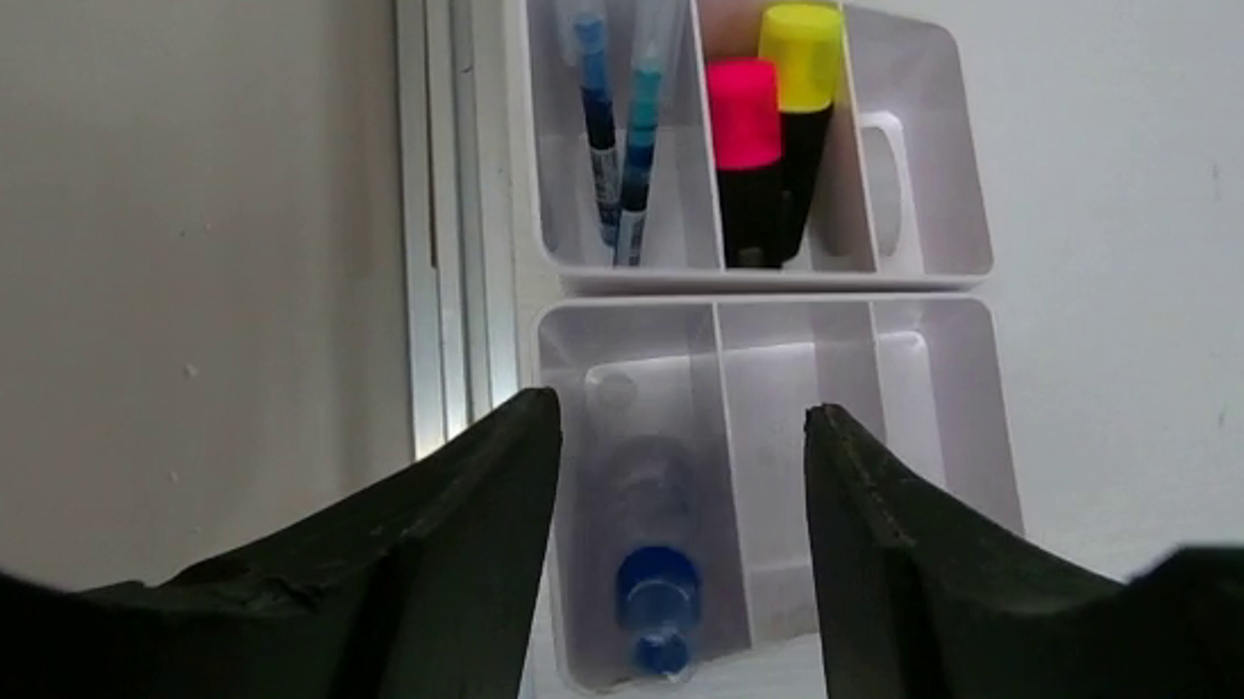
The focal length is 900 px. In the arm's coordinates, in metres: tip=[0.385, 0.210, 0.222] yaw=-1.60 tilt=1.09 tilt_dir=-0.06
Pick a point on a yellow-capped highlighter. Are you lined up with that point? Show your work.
Yellow-capped highlighter: at (800, 37)
Where the gripper would land if it went straight down: (669, 452)
Gap right in the picture ≈ 0.039 m
Gap up in the picture ≈ 0.130 m
Picture right, in the arm's axes = (cos(yaw), sin(yaw)) = (cos(-1.60), sin(-1.60)) = (-0.029, -1.000)
Picture up, in the arm's axes = (-sin(yaw), cos(yaw)) = (1.000, -0.029)
Move = gap right × picture right + gap up × picture up = 0.039 × (-0.029, -1.000) + 0.130 × (1.000, -0.029) = (0.129, -0.043) m
Goal = tip + move = (0.385, 0.210) + (0.129, -0.043) = (0.514, 0.167) m
Length of the move = √(0.129² + (-0.043)²) = 0.136 m
Lined up (within 0.02 m)? 0.136 ≥ 0.02, so no
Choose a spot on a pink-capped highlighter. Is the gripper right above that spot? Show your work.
Pink-capped highlighter: at (745, 82)
Where the gripper would land if it went straight down: (669, 452)
Gap right in the picture ≈ 0.023 m
Gap up in the picture ≈ 0.117 m
Picture right, in the arm's axes = (cos(yaw), sin(yaw)) = (cos(-1.60), sin(-1.60)) = (-0.029, -1.000)
Picture up, in the arm's axes = (-sin(yaw), cos(yaw)) = (1.000, -0.029)
Move = gap right × picture right + gap up × picture up = 0.023 × (-0.029, -1.000) + 0.117 × (1.000, -0.029) = (0.116, -0.026) m
Goal = tip + move = (0.385, 0.210) + (0.116, -0.026) = (0.501, 0.184) m
Length of the move = √(0.116² + (-0.026)²) = 0.119 m
Lined up (within 0.02 m)? 0.119 ≥ 0.02, so no
